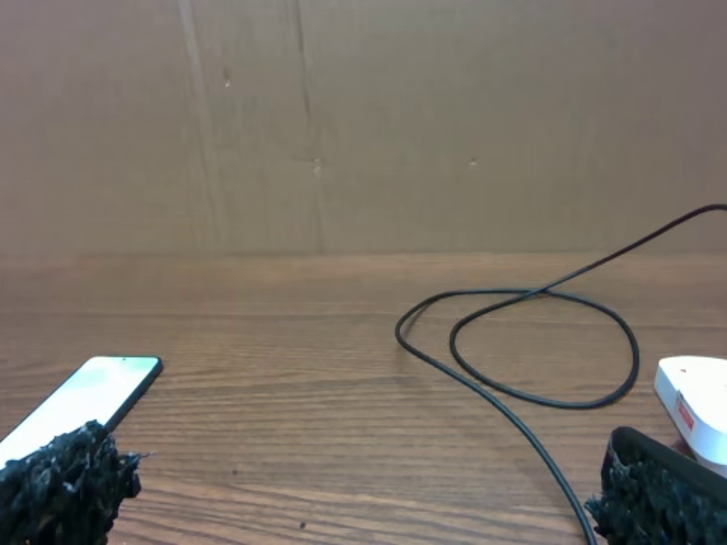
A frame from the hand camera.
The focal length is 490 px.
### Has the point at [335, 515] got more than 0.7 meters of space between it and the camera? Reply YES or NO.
NO

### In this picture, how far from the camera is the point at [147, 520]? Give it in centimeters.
about 30.4 centimeters

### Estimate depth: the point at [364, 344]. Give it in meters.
about 0.456 meters

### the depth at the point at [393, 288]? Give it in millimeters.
about 551 millimeters

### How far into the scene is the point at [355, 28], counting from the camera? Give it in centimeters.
about 54.1 centimeters

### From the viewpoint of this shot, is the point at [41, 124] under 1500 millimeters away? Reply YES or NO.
YES

